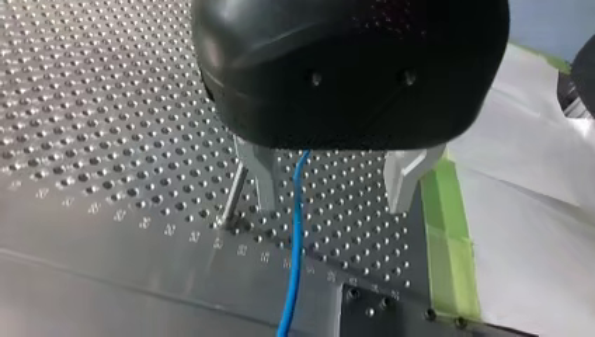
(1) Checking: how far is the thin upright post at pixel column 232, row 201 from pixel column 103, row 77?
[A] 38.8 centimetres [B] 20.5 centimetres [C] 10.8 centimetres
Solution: B
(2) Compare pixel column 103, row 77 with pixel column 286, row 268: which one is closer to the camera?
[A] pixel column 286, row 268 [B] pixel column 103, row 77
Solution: A
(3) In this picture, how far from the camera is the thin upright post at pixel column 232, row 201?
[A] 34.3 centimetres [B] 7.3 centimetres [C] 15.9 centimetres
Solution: A
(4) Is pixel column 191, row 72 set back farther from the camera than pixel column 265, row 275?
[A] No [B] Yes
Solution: B
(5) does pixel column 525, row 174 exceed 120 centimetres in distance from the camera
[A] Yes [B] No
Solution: B
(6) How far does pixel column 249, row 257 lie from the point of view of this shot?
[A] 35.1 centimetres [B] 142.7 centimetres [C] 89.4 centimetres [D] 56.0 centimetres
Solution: A
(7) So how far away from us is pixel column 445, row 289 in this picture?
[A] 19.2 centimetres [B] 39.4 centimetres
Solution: B
